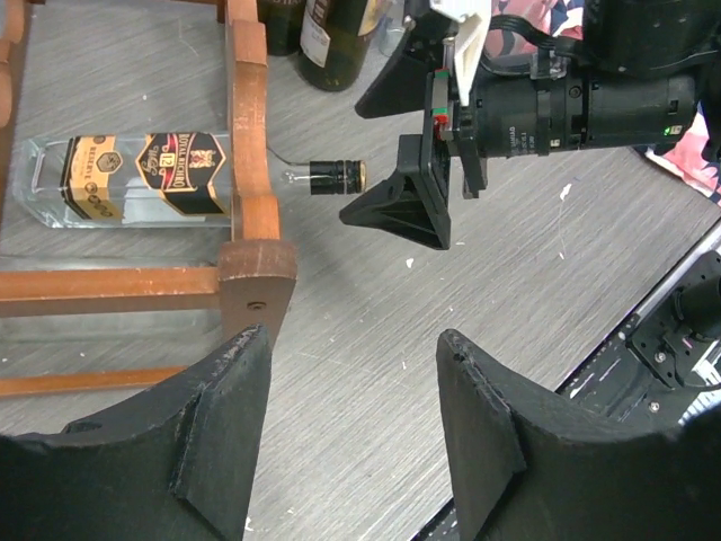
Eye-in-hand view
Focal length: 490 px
How far off is pixel (510, 192) from whoever took this picture, in inches? 22.4
depth of pixel (58, 417) relative to pixel (465, 47), how much more
I need it in inches. 5.9
How far away does pixel (303, 517) sit from the point where this was shot, in inches? 15.4
What's the depth to pixel (631, 179), in inches? 24.6
Estimate depth: pixel (518, 195). I need it in inches. 22.4
Please determine how far apart pixel (415, 144) and pixel (303, 517) are. I need it in inches. 12.3
